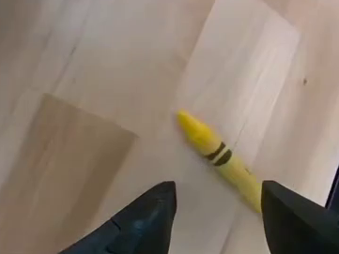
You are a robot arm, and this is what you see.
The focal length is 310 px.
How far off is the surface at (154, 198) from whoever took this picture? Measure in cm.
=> 8.8 centimeters
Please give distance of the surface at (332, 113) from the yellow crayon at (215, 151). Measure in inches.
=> 2.8 inches
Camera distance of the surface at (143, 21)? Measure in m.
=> 0.104 meters
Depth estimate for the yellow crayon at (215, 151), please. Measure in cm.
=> 11.2 centimeters
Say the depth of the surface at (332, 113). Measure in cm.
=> 14.2 centimeters
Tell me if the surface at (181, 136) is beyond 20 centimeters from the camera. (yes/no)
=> no
